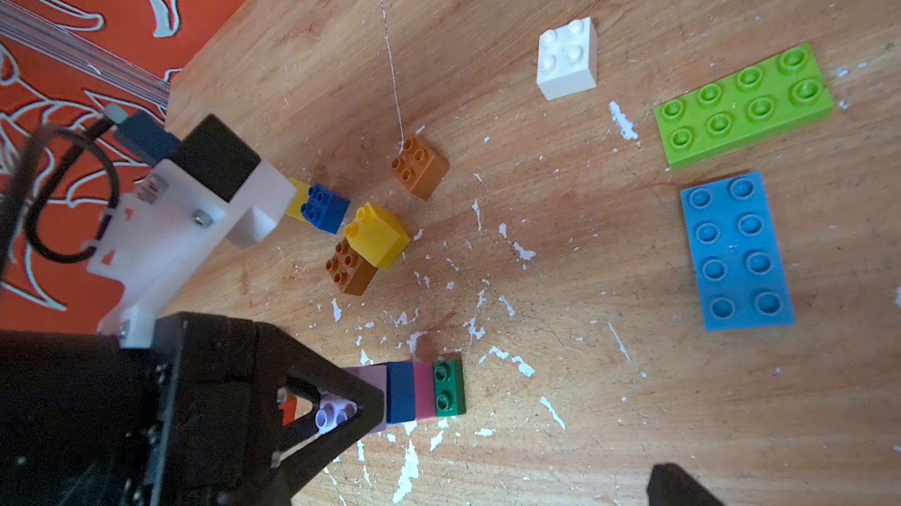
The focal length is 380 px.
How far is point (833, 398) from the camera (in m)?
0.15
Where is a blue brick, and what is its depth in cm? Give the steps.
Position in the image: (744, 297)
Opposite edges: (723, 179), (750, 327)
Apparent size = √((750 - 723)² + (327 - 179)²) = 150 px
Actual size ≈ 6.4 cm
Depth = focal length · actual size / apparent size = 380 · 6.4 / 150 = 16.2 cm
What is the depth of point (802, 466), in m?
0.15
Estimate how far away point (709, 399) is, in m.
0.17
